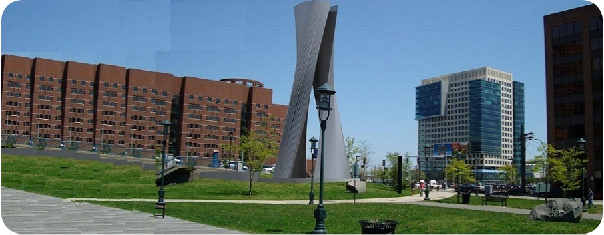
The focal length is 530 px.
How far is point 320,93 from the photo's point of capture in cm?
1024

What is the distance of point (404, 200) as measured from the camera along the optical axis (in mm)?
23141

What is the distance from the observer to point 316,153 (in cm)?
2884

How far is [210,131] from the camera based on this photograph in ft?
196

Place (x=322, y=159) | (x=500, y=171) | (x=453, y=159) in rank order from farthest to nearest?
(x=500, y=171)
(x=453, y=159)
(x=322, y=159)

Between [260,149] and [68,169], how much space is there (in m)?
10.8

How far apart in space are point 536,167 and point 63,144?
2405 cm

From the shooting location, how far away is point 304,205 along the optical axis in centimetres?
1814

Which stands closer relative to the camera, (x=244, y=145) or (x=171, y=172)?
(x=171, y=172)

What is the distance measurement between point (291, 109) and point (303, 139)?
2148 millimetres

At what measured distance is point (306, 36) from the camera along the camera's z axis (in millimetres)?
27438

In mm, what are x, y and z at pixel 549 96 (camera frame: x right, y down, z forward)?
(13796, -1171, 29766)

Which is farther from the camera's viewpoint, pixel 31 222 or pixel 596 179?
pixel 596 179

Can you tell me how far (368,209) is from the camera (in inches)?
641

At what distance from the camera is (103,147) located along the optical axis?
837 inches

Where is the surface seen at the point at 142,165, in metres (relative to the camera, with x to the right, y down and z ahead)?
(-3.43, 1.04, 11.49)

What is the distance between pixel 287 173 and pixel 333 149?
112 inches

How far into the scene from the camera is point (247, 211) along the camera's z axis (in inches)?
592

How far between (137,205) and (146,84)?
3.43 m

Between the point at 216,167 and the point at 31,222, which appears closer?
the point at 31,222

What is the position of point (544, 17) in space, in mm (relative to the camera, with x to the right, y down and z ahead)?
(13451, -5524, 29578)

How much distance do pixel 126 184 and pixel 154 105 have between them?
1.86 metres

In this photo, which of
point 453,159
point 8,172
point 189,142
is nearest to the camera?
point 8,172
